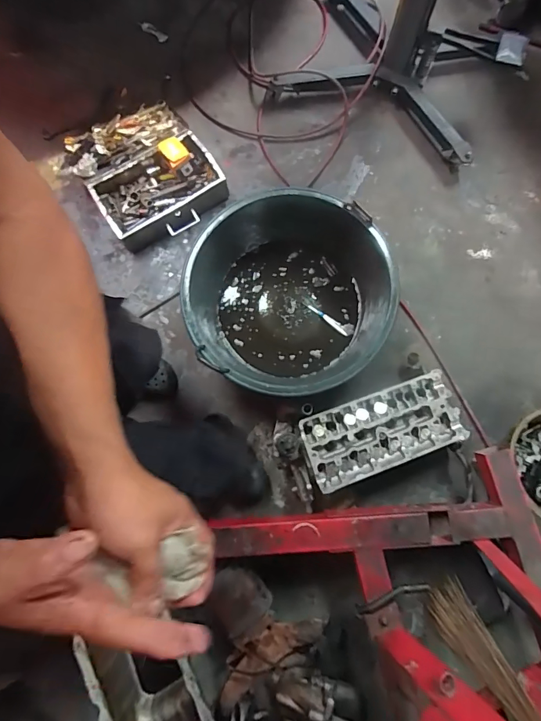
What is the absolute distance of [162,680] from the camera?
1274mm

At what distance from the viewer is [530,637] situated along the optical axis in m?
1.196

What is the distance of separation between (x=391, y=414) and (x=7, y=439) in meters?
1.021

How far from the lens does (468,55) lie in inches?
53.92

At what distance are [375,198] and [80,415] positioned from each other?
135.5cm

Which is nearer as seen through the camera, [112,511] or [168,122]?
[112,511]

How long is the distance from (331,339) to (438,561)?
70.0 cm

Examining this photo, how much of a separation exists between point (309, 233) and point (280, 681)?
118.8 centimetres

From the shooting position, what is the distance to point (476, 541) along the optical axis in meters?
1.101

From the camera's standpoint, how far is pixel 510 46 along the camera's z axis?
1.156 metres

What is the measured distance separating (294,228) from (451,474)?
91.1 centimetres

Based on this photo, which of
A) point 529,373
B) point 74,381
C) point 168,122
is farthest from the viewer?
point 168,122

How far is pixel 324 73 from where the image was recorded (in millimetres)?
1344

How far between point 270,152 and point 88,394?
1413mm

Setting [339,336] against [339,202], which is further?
[339,336]

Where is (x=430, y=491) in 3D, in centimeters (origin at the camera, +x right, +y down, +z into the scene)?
(48.1, 36.8, 129.7)

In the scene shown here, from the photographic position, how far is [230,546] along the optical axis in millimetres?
1124

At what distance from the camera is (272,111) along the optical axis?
148.1 centimetres

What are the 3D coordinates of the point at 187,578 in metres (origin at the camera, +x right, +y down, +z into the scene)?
(-0.068, 0.173, 0.385)

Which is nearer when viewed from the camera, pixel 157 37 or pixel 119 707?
pixel 119 707

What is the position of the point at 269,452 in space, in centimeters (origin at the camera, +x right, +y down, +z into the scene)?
(-0.1, 25.4, 132.7)

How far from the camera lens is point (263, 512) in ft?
4.253

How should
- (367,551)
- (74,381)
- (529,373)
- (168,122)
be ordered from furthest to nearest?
(168,122) → (529,373) → (367,551) → (74,381)
